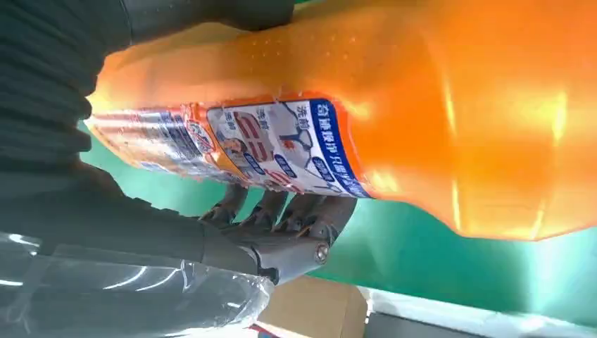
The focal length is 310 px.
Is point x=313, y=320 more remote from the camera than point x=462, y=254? yes
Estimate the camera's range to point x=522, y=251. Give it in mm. 307 mm
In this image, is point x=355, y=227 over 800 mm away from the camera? no
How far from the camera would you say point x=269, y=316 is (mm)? 636 mm
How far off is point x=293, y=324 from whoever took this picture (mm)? 609 mm
